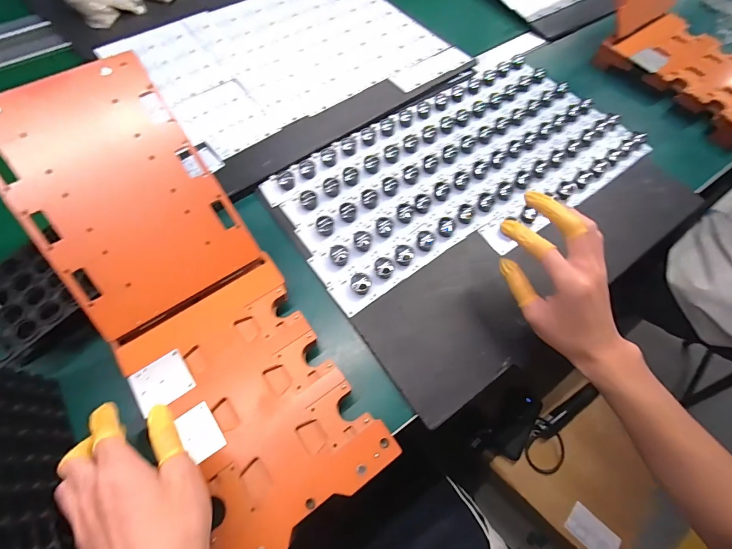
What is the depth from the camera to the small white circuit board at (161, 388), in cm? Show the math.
Edges: (135, 398), (187, 367)
Real span across the view: about 5.6 cm
Apparent span = sqrt((187 - 135)^2 + (398 - 367)^2) = 61 px
Focal length: about 350 px
Distance = focal length * real span / apparent span = 350 * 5.6 / 61 = 32.1 cm
